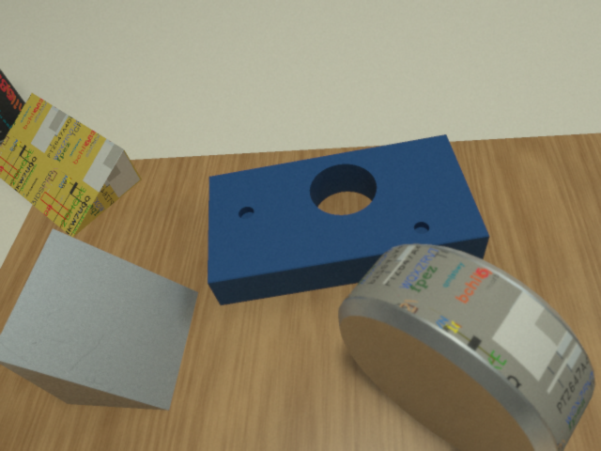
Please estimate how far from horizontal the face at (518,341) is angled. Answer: 24 degrees
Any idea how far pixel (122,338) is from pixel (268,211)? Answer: 0.093 meters
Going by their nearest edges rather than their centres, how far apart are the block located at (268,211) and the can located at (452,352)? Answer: 0.023 meters
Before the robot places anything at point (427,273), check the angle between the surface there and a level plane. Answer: 21 degrees
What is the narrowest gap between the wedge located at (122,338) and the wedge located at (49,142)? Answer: 0.052 meters
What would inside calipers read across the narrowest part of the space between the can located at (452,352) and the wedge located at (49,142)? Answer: 0.180 meters
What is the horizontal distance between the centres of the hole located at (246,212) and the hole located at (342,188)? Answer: 0.053 meters
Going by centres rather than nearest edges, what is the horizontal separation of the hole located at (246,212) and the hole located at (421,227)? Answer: 0.090 meters
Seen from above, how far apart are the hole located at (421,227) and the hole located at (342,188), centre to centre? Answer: 0.047 meters
